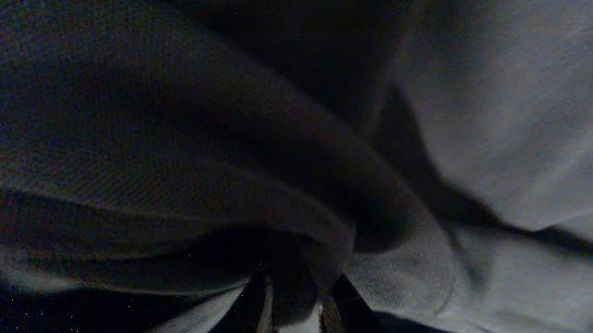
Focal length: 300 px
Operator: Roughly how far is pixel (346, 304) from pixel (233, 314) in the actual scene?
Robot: 0.027 metres.
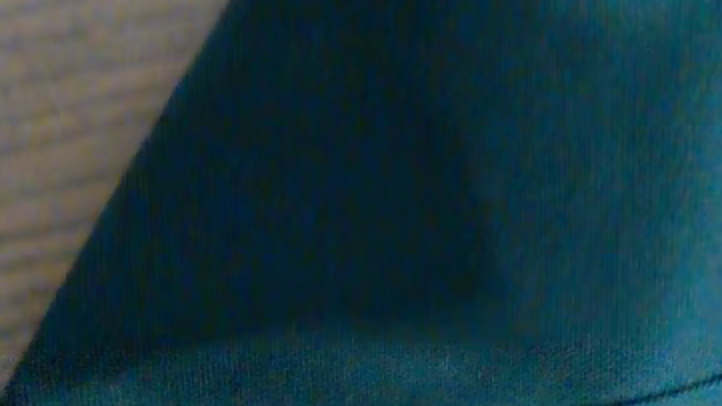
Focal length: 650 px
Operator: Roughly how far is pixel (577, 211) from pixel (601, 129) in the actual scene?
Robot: 0.016 metres.
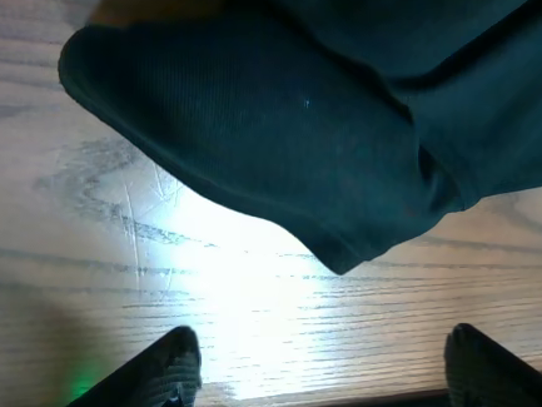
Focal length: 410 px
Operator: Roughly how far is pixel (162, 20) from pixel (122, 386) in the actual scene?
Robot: 0.125 metres.
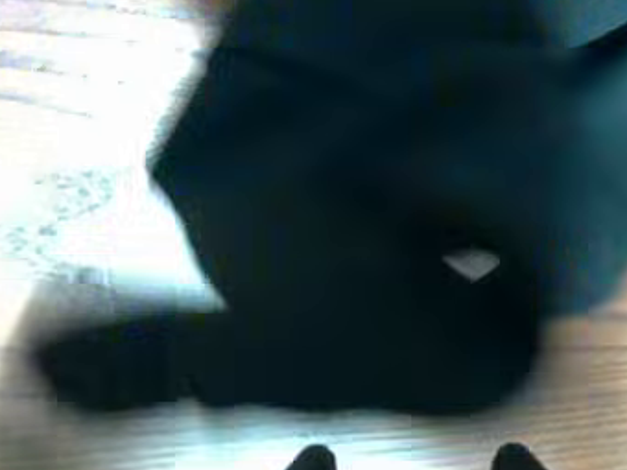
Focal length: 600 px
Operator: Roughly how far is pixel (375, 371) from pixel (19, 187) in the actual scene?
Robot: 0.122 metres.
